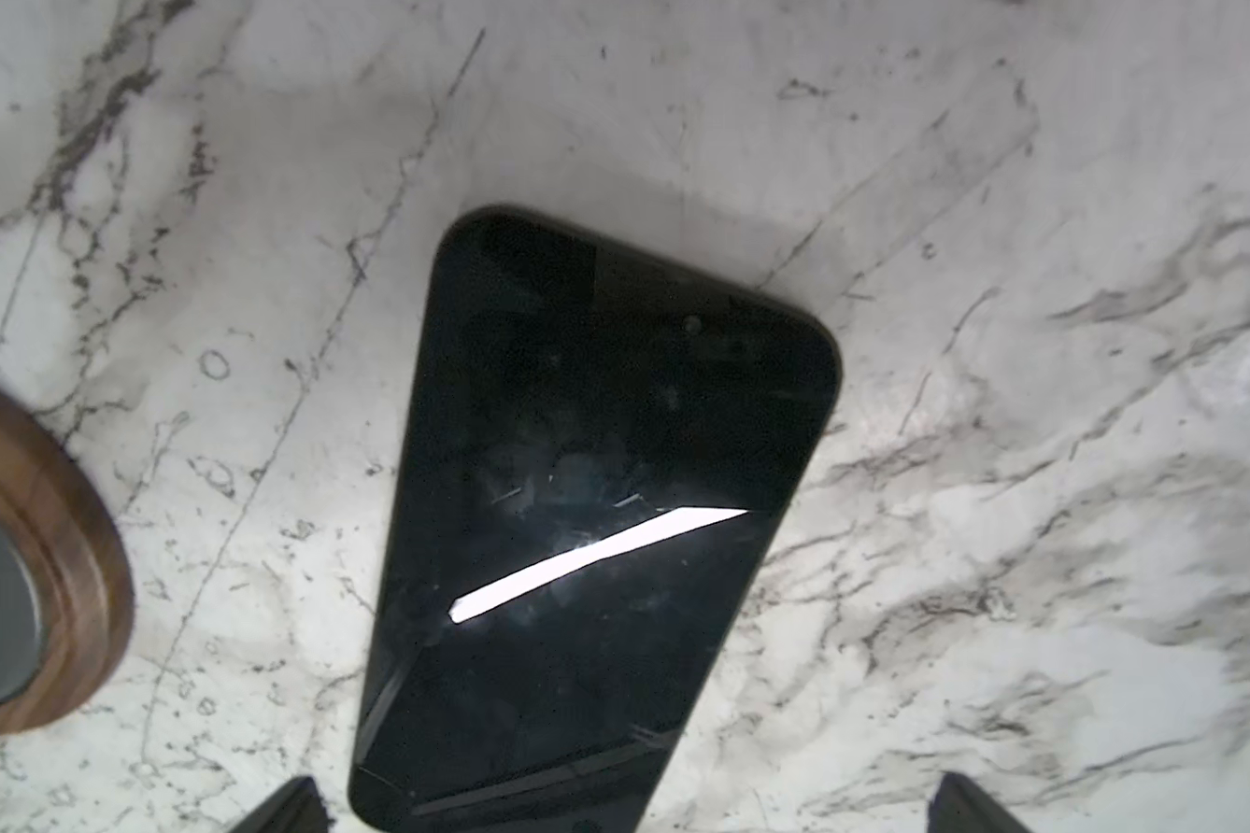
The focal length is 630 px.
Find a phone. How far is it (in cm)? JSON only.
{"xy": [621, 394], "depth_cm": 11.7}
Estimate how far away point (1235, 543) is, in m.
0.129
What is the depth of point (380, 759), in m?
0.158
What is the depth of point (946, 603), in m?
0.137
